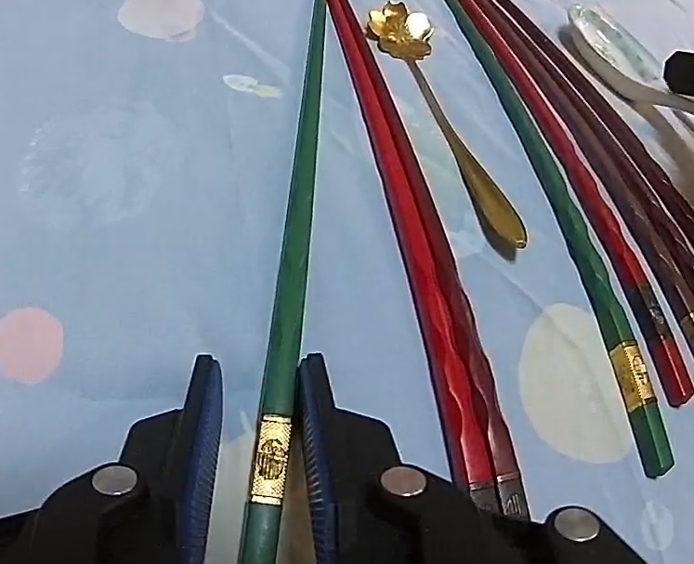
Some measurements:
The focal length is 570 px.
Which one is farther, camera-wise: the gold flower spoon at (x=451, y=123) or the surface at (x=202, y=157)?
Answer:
The gold flower spoon at (x=451, y=123) lies farther out.
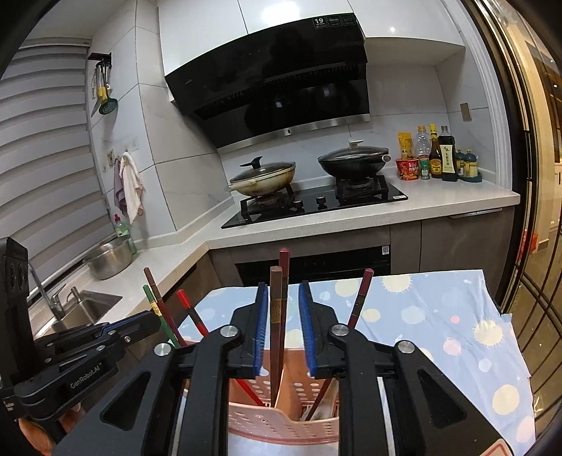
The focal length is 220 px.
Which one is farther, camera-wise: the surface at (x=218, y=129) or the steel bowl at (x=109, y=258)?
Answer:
The surface at (x=218, y=129) lies farther out.
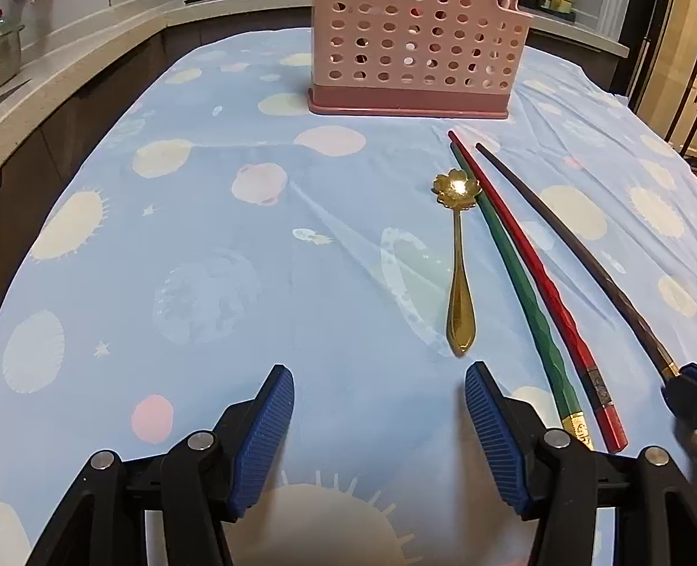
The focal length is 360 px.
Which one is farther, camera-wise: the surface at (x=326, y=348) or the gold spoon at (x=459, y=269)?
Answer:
The gold spoon at (x=459, y=269) lies farther out.
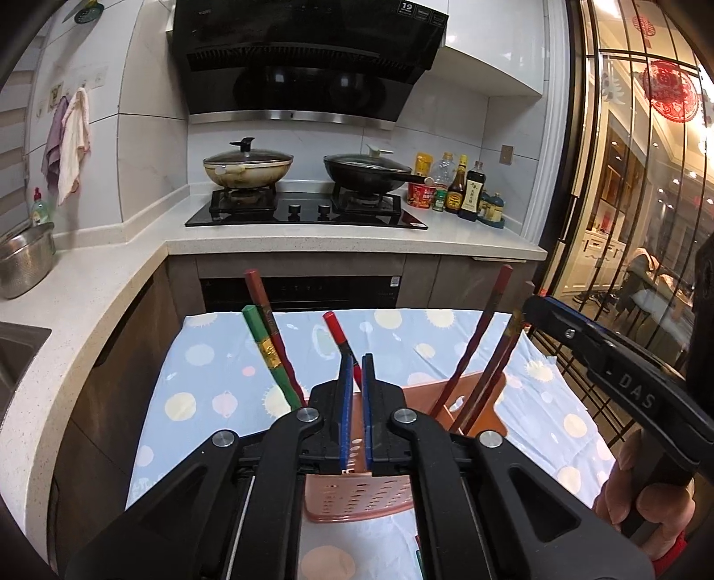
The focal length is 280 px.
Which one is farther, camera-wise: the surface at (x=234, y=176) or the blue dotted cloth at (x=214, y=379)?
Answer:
The surface at (x=234, y=176) lies farther out.
